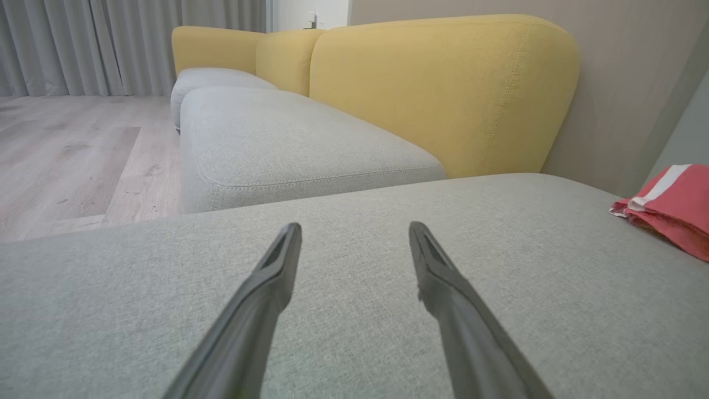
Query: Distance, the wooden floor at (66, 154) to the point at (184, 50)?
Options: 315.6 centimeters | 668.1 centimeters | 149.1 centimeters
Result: 149.1 centimeters
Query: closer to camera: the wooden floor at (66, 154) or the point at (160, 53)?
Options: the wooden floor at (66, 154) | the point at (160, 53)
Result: the wooden floor at (66, 154)
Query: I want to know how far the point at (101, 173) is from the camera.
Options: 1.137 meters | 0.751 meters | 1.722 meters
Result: 1.137 meters
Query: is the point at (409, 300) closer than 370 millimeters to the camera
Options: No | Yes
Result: Yes
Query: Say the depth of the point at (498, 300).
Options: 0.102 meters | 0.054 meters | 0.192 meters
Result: 0.192 meters
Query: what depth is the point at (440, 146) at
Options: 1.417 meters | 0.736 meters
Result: 0.736 meters
